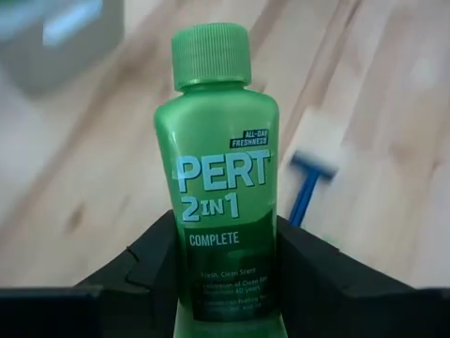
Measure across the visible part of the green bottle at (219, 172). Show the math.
True size ≈ 3.4 cm
Edge pixels: (165, 172), (277, 172)
Size in pixels = 277 − 165 = 112 px
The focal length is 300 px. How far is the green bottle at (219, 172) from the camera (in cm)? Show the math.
Depth = focal length × true size ÷ size in pixels = 300 × 3.4 ÷ 112 = 9.1 cm
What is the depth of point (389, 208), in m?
0.28
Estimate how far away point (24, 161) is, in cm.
26.1
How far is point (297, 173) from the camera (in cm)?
27.4
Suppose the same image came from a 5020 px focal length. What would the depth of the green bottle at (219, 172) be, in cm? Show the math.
Depth = focal length × true size ÷ size in pixels = 5020 × 3.4 ÷ 112 = 152.4 cm
